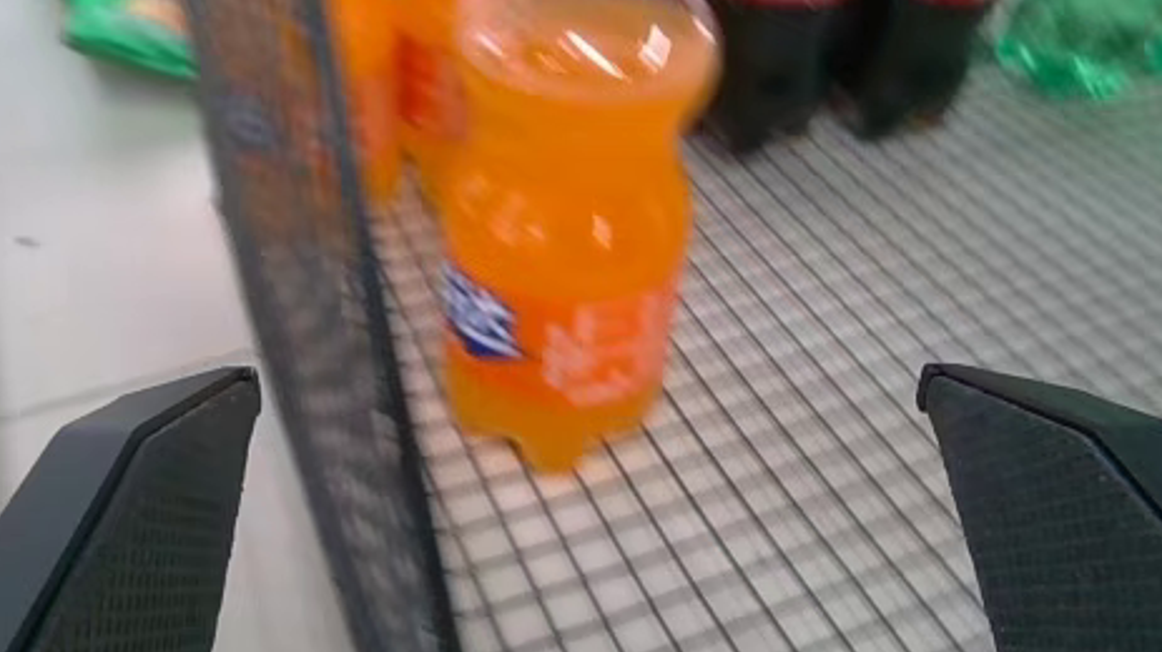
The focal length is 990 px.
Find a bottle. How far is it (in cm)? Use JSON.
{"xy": [588, 51], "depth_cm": 20.3}
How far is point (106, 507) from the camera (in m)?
0.070
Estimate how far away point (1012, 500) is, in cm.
8.8
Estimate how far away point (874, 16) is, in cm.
37.0
